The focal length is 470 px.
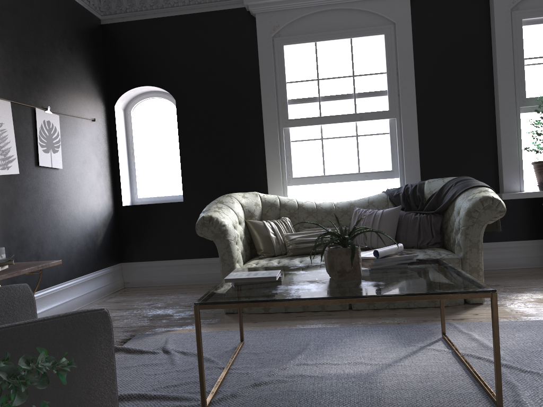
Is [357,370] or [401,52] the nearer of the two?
[357,370]

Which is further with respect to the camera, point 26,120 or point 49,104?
point 49,104

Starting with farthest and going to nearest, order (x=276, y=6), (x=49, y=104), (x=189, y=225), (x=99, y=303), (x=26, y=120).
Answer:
1. (x=189, y=225)
2. (x=276, y=6)
3. (x=99, y=303)
4. (x=49, y=104)
5. (x=26, y=120)

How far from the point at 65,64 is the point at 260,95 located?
7.44 feet

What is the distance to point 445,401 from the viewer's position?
2309 millimetres

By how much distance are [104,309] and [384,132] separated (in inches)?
195

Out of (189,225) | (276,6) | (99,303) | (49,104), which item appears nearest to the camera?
(49,104)

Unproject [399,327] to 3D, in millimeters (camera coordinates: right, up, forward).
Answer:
(976, -872, 3583)

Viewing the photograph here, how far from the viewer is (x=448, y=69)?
5.65m

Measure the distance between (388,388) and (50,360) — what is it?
2160 millimetres

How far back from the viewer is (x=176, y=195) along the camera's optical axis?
646 centimetres

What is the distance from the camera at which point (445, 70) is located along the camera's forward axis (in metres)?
5.65

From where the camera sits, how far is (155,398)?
8.43ft

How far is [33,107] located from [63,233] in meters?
1.31

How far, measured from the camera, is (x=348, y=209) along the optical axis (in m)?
5.22

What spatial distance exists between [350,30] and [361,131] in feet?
3.98

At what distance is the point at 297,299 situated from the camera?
7.51 feet

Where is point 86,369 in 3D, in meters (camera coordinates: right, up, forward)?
(-0.49, -0.41, 1.24)

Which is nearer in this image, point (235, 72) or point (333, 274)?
point (333, 274)

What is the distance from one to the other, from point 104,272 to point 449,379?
4.39 meters

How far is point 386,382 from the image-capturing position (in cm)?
258

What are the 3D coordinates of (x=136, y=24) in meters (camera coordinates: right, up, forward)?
(-1.75, 2.44, 6.08)

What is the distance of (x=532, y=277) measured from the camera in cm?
504
